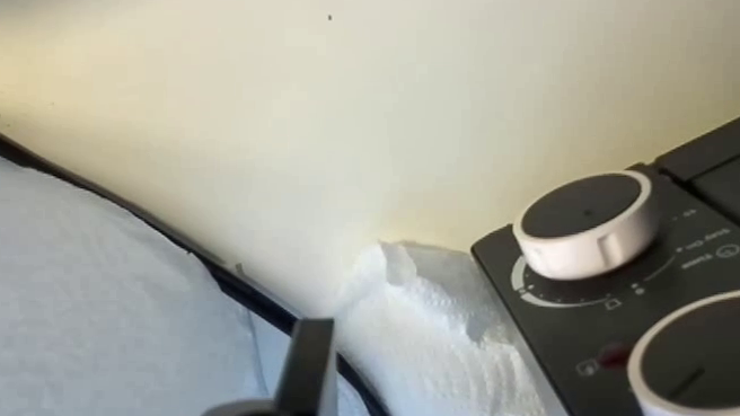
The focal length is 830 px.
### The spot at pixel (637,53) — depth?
0.296 meters

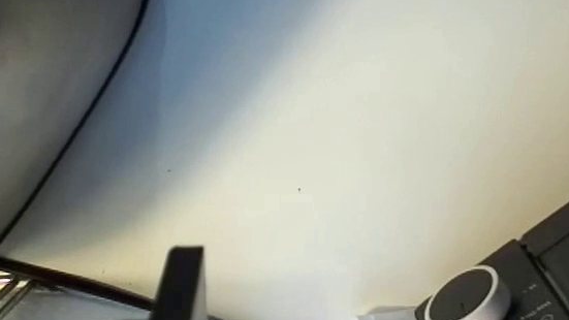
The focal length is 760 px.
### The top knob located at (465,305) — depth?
0.358 meters

